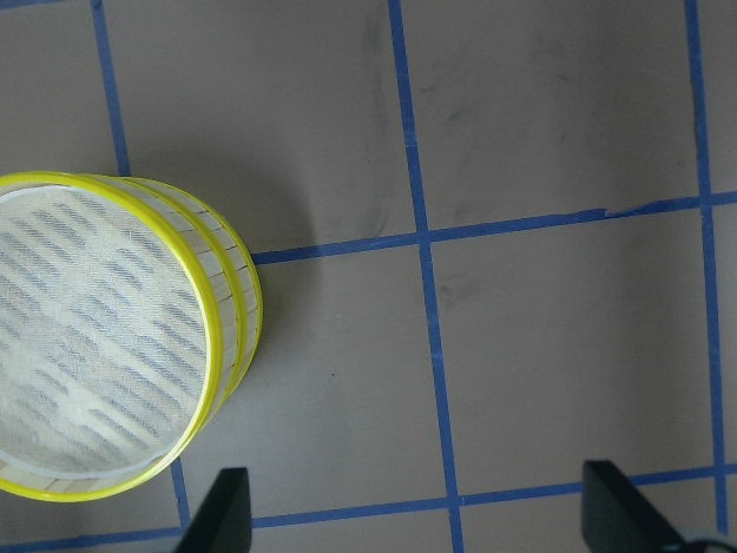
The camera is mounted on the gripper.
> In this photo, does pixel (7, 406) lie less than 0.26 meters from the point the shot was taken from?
Nope
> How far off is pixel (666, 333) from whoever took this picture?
Around 0.458 meters
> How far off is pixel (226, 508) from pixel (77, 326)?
Around 0.316 meters
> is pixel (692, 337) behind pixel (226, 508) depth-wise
Yep
